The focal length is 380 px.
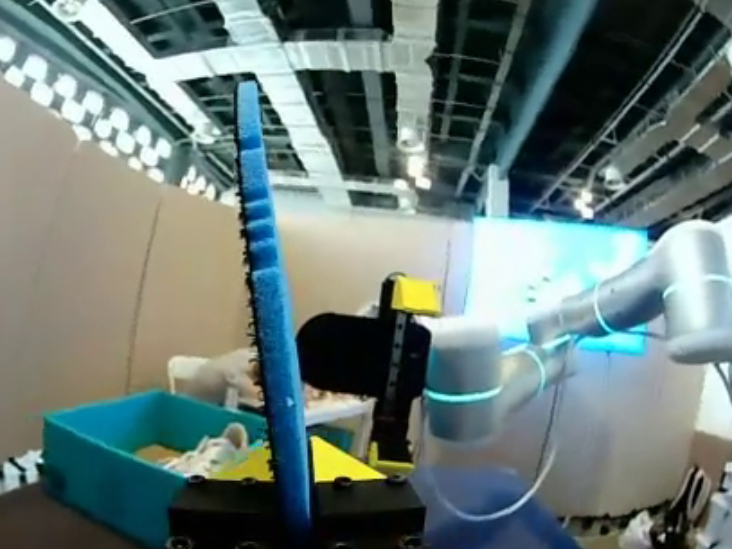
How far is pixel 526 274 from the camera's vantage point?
187.8 cm

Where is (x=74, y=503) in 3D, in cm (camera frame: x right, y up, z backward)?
(-41.8, -34.3, -36.3)

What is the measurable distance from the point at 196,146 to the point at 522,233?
738.0 centimetres

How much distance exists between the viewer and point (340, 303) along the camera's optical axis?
2.54m

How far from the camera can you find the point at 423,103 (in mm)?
5776

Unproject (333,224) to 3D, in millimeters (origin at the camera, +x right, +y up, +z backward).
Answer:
(-226, 359, -2691)

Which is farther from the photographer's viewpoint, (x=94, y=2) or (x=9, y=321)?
(x=94, y=2)

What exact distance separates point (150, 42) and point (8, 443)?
6320 millimetres

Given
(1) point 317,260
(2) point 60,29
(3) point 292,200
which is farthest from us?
(3) point 292,200

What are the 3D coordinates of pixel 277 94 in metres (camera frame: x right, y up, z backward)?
(-1.351, 2.996, -5.677)

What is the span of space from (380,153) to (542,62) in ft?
12.65

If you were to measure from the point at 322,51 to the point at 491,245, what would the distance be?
4.40m

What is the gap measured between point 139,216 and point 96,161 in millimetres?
515

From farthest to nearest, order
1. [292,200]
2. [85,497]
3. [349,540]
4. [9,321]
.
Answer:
1. [292,200]
2. [9,321]
3. [85,497]
4. [349,540]

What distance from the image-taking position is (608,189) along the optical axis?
22.087ft

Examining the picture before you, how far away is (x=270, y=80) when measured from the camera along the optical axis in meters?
5.35

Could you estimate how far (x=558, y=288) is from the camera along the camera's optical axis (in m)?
1.79

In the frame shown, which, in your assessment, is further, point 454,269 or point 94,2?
point 94,2

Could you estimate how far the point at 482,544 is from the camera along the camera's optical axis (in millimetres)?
542

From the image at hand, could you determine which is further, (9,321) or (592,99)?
(592,99)

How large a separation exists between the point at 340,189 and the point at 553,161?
4619mm

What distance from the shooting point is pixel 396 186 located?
8100mm

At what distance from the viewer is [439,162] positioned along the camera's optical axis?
7.63 m
